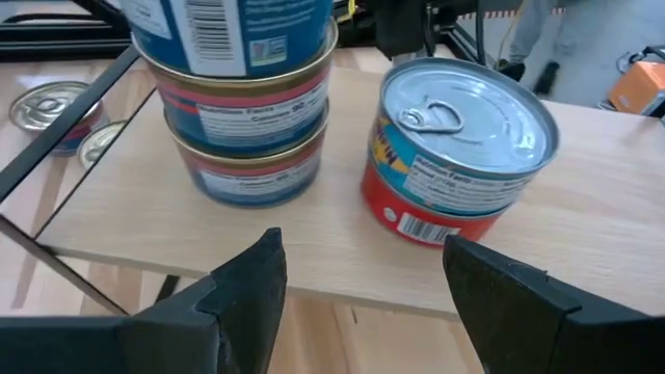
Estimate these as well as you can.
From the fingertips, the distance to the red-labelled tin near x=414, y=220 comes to 5.8 cm.
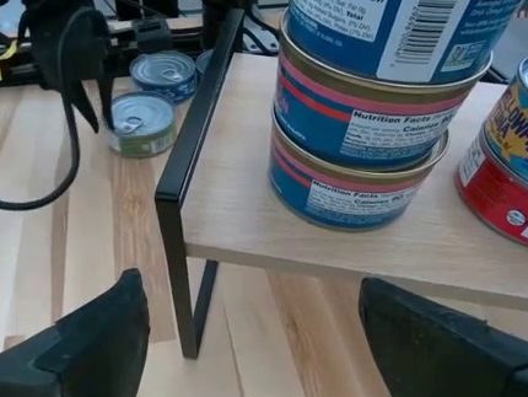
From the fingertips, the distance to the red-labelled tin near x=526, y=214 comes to 15.5 cm.
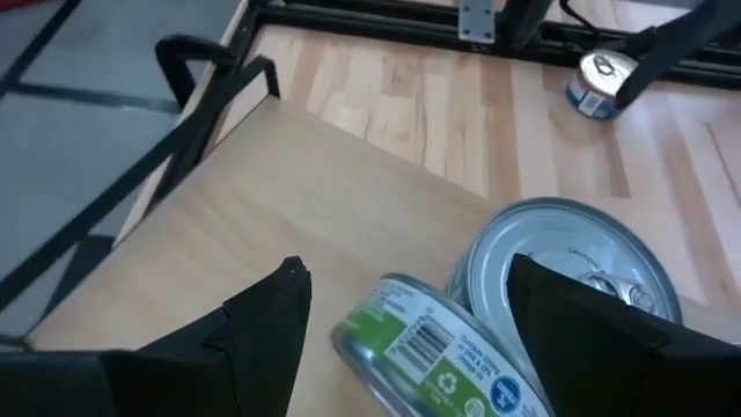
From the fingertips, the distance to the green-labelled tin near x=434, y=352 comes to 2.3 cm.
